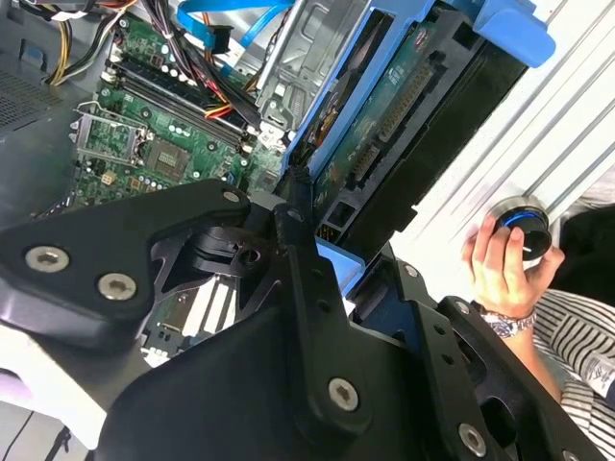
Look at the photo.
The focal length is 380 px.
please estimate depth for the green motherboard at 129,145 41.3 cm
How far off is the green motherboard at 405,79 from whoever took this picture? 10.5 cm
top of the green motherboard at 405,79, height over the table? 30.5 cm
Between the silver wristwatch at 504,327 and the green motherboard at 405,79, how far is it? 49.1 cm
